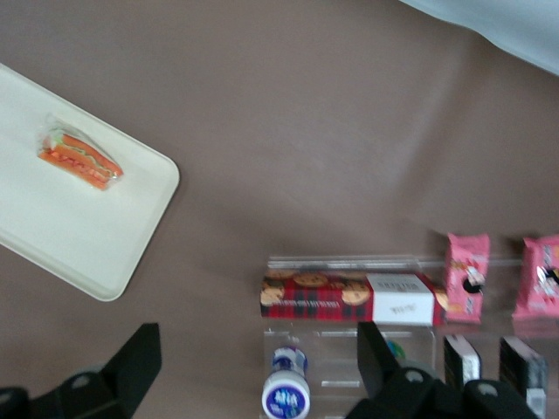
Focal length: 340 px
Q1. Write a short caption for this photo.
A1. A robot gripper reaches over a table with a wrapped sandwich on a white tray and several packaged goods nearby.

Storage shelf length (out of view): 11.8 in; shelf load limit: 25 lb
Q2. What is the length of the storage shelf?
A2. 11.8 in

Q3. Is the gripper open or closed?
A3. It's open.

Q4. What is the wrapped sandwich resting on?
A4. The wrapped sandwich is on the white tray.

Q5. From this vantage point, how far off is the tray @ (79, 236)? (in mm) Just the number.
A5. 560

